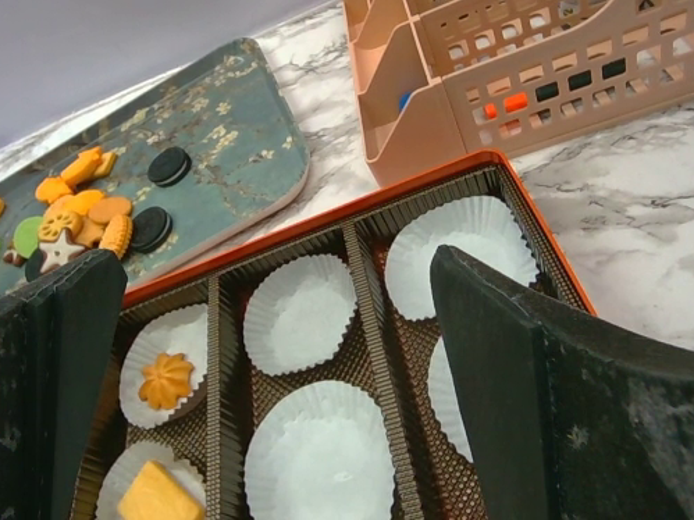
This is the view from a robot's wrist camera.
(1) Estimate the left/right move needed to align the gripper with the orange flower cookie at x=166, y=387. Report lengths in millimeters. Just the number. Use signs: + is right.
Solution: -83
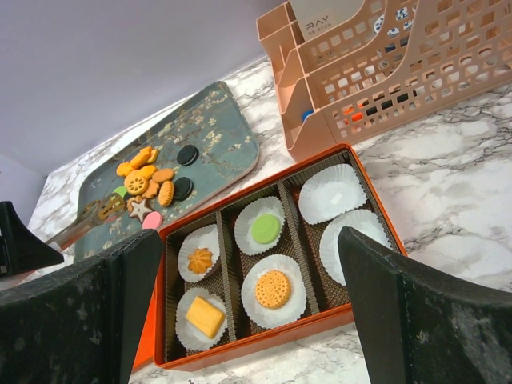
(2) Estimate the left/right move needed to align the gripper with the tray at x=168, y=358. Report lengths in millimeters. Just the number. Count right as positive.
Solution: -107
